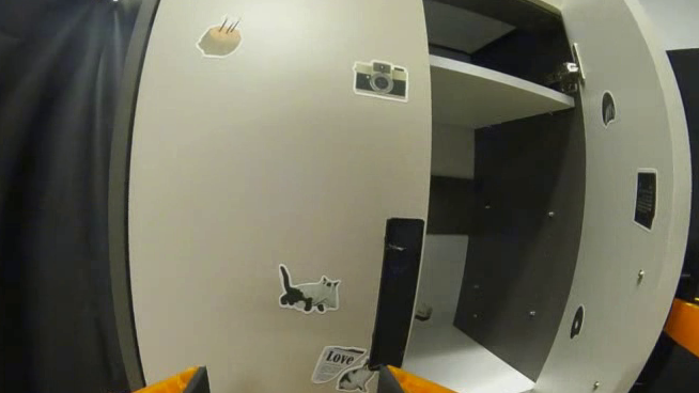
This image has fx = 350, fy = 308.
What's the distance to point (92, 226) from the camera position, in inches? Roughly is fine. Roughly 26 in.
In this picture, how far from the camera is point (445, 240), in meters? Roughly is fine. Approximately 0.63 m.
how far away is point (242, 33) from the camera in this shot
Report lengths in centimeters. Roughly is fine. Close to 25 cm.
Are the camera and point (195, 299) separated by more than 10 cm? Yes.
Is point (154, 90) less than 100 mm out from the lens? No.
